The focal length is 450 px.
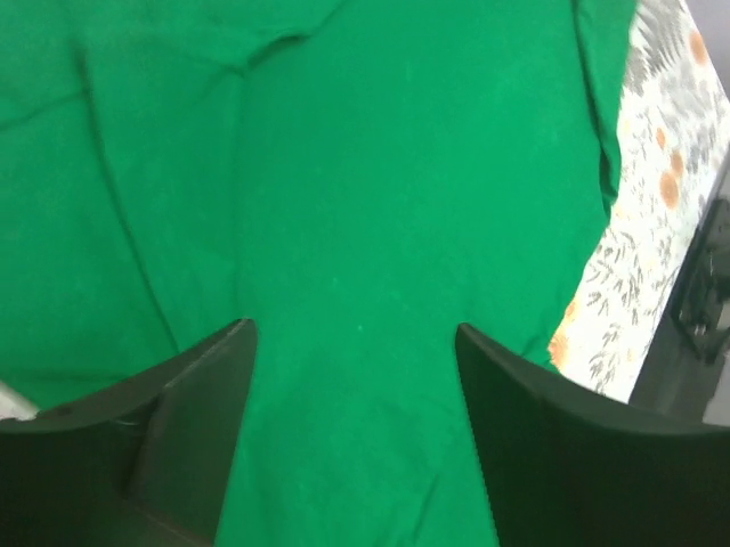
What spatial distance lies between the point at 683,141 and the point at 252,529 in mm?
564

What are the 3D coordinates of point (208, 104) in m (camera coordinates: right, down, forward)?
(-0.068, -0.080, 0.205)

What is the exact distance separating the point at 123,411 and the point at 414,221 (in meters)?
0.220

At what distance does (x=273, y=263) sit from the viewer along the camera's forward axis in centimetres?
22.0

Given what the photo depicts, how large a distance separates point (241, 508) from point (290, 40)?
0.773 ft

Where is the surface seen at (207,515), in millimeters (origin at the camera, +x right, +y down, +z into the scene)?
(-36, 57, 106)

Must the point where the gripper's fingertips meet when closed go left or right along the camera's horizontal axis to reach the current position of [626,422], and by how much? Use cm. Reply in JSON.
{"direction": "right", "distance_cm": 4.3}

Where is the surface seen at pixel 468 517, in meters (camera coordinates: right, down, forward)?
(0.069, 0.148, 0.272)

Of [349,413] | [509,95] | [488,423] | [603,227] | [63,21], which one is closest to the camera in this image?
[488,423]

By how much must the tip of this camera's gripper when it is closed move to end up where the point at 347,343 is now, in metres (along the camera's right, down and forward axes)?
(-0.003, 0.017, 0.091)

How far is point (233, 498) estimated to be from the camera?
200mm

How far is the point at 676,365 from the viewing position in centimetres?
43.3

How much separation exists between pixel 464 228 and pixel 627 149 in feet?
0.800

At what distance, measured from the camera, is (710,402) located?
46.3cm

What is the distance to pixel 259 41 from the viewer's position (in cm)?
22.3

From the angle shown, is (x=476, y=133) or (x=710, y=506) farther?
(x=476, y=133)

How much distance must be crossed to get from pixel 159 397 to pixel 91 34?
0.174 meters

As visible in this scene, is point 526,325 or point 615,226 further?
point 615,226

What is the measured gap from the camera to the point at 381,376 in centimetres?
25.0

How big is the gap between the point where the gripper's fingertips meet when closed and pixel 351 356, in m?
0.095

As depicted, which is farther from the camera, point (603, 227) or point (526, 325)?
point (603, 227)

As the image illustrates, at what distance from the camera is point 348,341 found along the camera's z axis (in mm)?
241

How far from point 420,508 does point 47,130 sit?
0.259m

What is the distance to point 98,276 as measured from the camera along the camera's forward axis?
0.177m

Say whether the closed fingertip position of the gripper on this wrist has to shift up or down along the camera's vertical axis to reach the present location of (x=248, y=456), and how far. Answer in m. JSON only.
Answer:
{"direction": "down", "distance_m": 0.065}

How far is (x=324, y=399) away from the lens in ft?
0.755

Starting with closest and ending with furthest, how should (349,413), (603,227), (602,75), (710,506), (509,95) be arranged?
(710,506)
(349,413)
(509,95)
(603,227)
(602,75)
